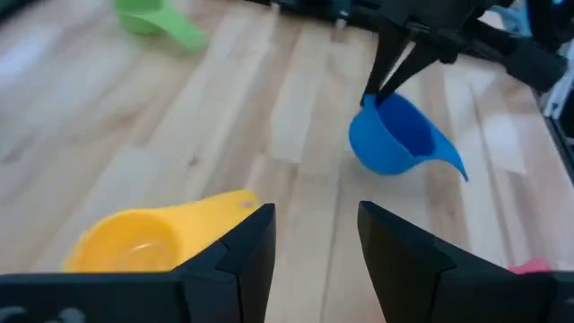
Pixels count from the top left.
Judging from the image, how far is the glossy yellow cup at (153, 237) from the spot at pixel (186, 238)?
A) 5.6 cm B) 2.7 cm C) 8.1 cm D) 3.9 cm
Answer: D)
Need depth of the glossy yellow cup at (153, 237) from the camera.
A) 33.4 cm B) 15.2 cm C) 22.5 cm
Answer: C)
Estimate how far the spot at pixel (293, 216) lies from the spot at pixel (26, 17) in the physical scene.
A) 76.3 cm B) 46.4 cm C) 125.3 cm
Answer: B)
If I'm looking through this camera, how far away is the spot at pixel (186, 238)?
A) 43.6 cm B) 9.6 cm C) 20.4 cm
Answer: C)
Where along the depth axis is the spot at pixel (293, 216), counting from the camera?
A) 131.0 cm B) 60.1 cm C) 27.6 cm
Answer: C)
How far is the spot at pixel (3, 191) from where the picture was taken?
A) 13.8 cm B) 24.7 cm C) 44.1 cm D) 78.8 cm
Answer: B)
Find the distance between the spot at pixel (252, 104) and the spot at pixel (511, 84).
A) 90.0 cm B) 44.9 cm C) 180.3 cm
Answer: B)
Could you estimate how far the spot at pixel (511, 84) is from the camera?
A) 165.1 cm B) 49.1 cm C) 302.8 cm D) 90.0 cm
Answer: B)
